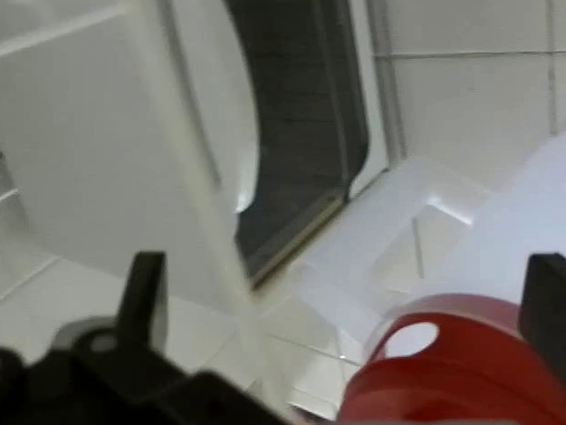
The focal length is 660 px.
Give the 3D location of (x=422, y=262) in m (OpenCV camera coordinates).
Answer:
(0.116, 0.042, 0.575)

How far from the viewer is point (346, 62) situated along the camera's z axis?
451 mm

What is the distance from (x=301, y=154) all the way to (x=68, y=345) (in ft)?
1.255

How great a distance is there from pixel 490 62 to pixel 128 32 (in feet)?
0.793

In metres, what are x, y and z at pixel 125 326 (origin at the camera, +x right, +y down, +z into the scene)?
(-0.029, 0.021, 0.121)

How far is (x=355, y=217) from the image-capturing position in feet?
1.271

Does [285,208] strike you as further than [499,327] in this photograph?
Yes

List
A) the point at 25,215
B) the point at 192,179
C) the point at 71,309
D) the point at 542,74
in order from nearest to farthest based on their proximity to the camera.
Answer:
the point at 192,179, the point at 542,74, the point at 25,215, the point at 71,309

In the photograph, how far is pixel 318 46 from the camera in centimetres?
44.0

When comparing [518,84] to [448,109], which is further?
[448,109]

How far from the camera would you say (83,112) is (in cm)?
39.5

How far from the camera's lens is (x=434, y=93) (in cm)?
48.3

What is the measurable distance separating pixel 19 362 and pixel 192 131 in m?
0.245

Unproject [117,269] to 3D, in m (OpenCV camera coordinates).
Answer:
(-0.119, 0.041, 0.467)

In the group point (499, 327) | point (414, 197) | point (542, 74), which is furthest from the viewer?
point (542, 74)

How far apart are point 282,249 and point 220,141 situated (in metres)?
0.124

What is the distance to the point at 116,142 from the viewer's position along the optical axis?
389 mm

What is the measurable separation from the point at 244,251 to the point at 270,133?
0.381 feet

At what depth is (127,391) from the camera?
10.0cm

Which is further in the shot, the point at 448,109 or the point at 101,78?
the point at 448,109

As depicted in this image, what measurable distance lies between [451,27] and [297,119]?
0.118 metres

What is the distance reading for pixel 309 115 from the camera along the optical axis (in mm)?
469

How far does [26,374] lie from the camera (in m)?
0.109
